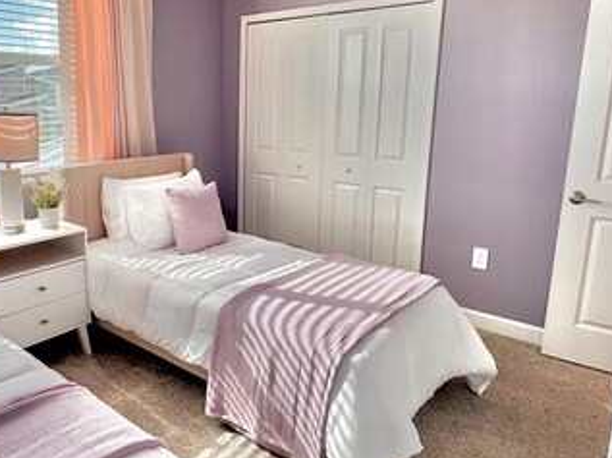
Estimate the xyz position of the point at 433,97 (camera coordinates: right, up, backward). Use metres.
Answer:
(0.73, 0.82, -3.07)

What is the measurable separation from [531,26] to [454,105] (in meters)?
0.54

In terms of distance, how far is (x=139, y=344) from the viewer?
241 centimetres

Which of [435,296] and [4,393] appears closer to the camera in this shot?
[4,393]

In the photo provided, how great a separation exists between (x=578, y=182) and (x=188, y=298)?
2061mm

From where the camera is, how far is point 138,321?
227 cm

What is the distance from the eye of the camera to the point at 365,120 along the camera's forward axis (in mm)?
3298

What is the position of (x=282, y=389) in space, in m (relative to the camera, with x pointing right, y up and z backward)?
(-0.11, -0.59, -1.83)

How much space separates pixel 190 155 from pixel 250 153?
24.3 inches

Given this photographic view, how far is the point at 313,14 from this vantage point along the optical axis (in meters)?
3.31

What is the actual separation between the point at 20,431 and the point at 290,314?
1.07 m

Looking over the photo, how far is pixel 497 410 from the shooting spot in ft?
7.88

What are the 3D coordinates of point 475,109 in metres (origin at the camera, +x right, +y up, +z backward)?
(0.94, 0.72, -2.99)

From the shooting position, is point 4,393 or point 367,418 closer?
point 4,393

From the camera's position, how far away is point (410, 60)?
308 cm

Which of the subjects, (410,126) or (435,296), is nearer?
(435,296)

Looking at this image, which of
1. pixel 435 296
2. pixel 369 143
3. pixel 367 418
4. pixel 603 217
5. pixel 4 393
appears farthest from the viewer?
pixel 369 143

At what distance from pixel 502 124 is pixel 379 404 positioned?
6.14ft

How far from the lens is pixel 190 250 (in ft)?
8.59

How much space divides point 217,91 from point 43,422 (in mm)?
3124

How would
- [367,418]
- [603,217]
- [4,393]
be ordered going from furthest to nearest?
1. [603,217]
2. [367,418]
3. [4,393]

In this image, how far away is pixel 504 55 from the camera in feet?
9.40

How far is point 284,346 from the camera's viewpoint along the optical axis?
183 centimetres
